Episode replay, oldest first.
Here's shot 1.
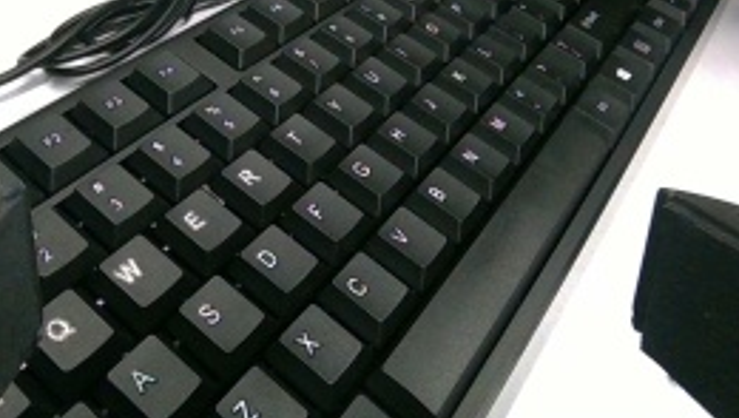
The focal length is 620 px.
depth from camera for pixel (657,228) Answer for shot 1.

around 82 mm

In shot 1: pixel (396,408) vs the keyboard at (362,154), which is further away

the keyboard at (362,154)

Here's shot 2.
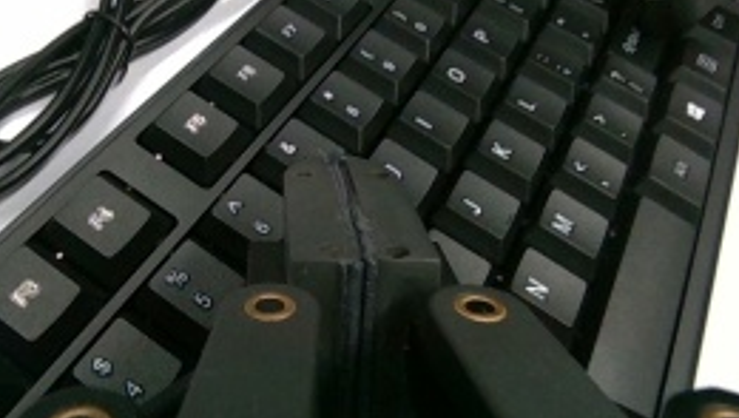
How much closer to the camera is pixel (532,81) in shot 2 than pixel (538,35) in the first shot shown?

61 mm

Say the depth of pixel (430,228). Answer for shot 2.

around 137 mm

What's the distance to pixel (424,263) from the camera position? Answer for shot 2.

around 76 mm

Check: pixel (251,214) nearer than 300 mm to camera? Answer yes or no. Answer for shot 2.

yes

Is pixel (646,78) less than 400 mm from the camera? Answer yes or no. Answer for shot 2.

yes

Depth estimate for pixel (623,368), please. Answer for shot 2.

around 129 mm

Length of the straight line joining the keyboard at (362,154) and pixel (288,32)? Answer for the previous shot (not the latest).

around 53 mm

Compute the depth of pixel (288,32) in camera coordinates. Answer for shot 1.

around 187 mm

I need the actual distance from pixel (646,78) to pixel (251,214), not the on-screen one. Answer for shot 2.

around 121 mm

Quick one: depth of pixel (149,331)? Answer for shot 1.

around 121 mm

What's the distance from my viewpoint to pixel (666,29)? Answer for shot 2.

around 188 mm

